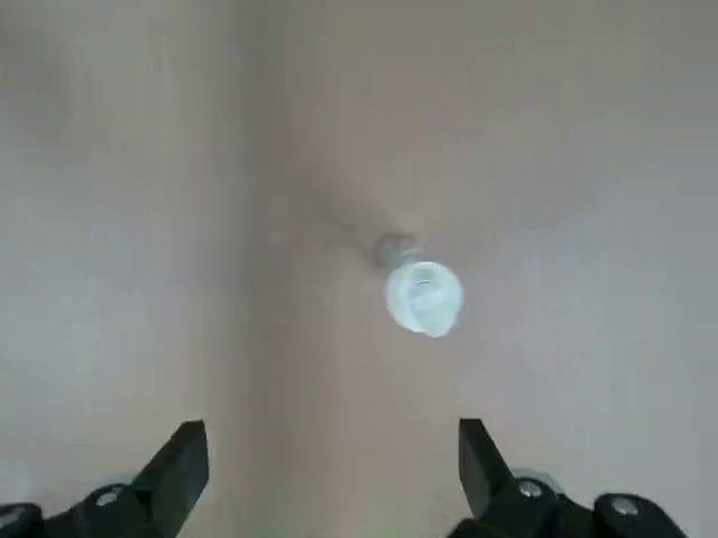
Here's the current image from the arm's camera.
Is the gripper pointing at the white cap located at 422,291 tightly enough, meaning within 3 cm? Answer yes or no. No
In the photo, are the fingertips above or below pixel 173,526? Above
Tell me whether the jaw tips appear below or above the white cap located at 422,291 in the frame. Below
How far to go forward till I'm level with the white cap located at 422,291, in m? Roughly 0.181 m
